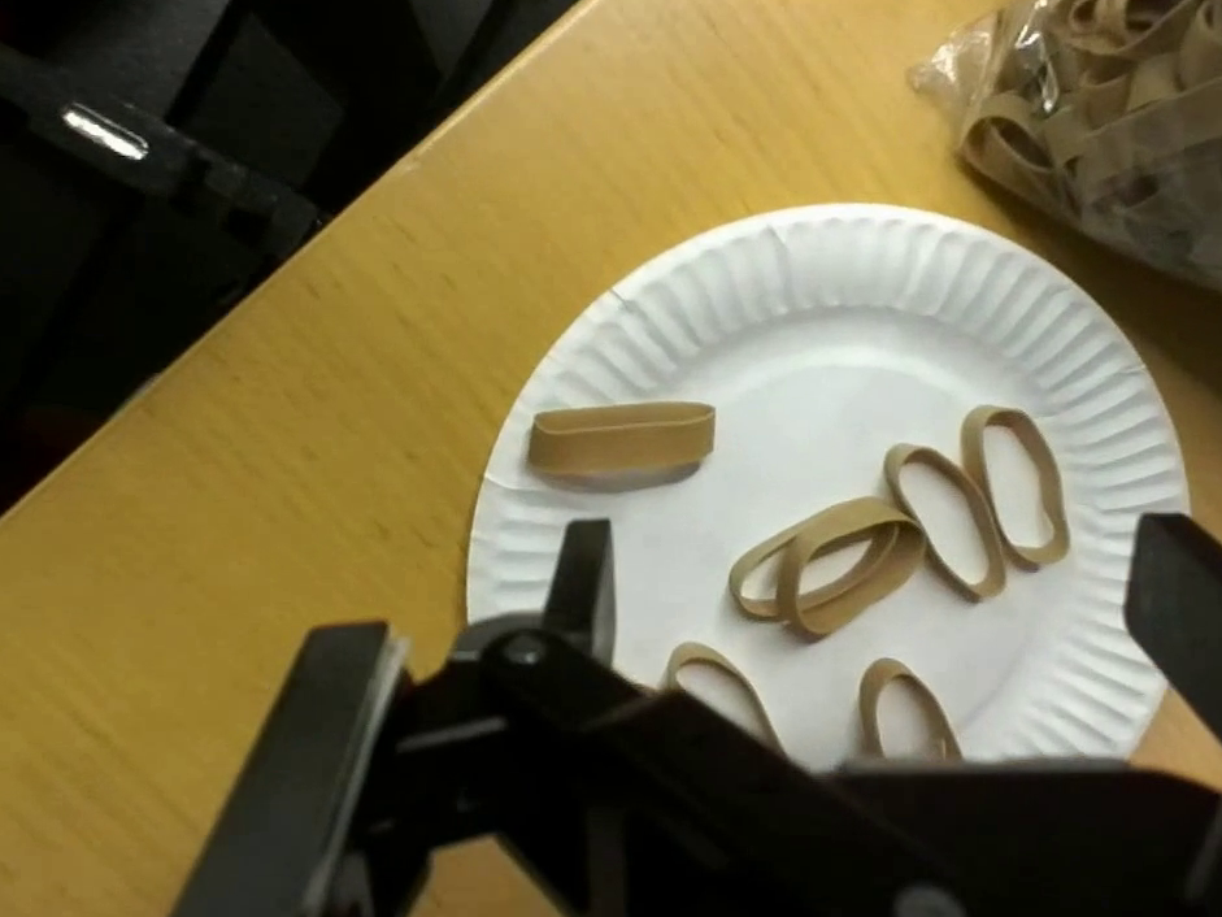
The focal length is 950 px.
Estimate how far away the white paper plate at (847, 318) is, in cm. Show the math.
Real size ≈ 16.0 cm
Edge pixels: (768, 708), (974, 228)
Size in the image = sqrt((974 - 768)^2 + (708 - 228)^2) = 522 px
Distance = focal length * real size / size in the image = 950 * 16.0 / 522 = 29.1 cm
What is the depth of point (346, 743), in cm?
9.6
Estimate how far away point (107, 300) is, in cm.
27.3
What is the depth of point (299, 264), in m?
0.269
